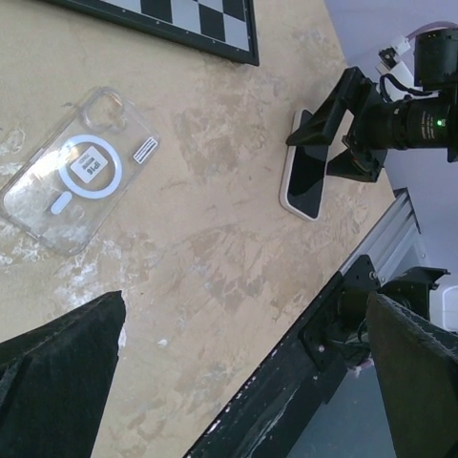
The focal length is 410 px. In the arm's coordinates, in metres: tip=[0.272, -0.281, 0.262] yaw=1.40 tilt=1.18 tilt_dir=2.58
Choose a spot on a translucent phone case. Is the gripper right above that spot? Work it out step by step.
Translucent phone case: at (56, 199)
Spot straight below the gripper: (38, 302)
Gap right in the image: about 0.004 m
Gap up in the image: about 0.085 m
Image right, in the arm's axes = (cos(yaw), sin(yaw)) = (cos(1.40), sin(1.40)) = (0.170, 0.985)
Image up, in the arm's axes = (-sin(yaw), cos(yaw)) = (-0.985, 0.170)
Move = gap right * image right + gap up * image up = 0.004 * (0.170, 0.985) + 0.085 * (-0.985, 0.170) = (-0.083, 0.018) m
Goal = tip + move = (0.272, -0.281) + (-0.083, 0.018) = (0.189, -0.263) m
Distance to move = sqrt((-0.083)^2 + 0.018^2) = 0.085 m
Lined up (within 0.02 m)? 0.085 >= 0.02, so no
